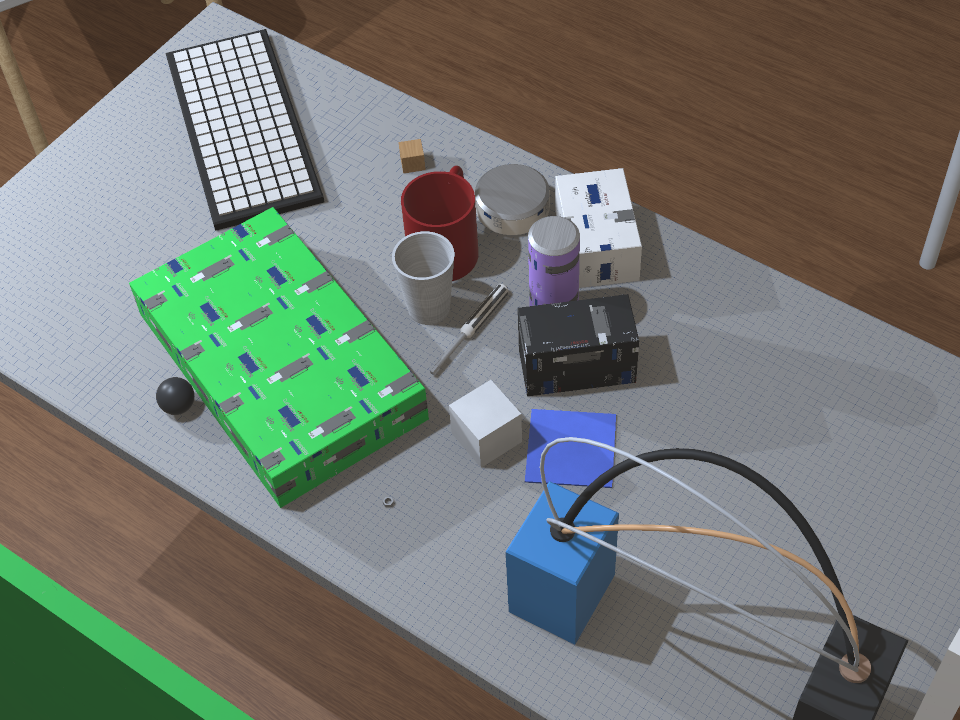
Prompt: From the camera, how far is the spot at pixel (497, 359)?
(a) 1.6 m
(b) 0.8 m
(c) 0.2 m
(d) 0.4 m
Response: (a) 1.6 m

Prompt: Guess how far the can located at (553, 261) is from the lens.
(a) 3.2 m
(b) 1.5 m
Response: (b) 1.5 m

Prompt: For this image, determine the depth of the cube located at (485, 423).
(a) 2.4 m
(b) 1.5 m
(c) 0.6 m
(d) 1.0 m
Response: (b) 1.5 m

